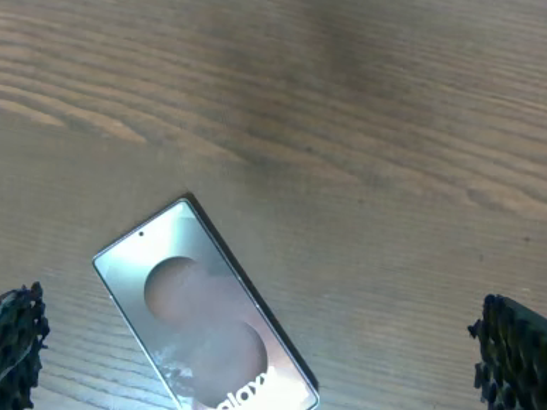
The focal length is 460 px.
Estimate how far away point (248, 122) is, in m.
0.345
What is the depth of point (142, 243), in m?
0.311
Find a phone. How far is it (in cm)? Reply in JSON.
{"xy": [228, 364], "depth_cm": 30.0}
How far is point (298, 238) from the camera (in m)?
0.328
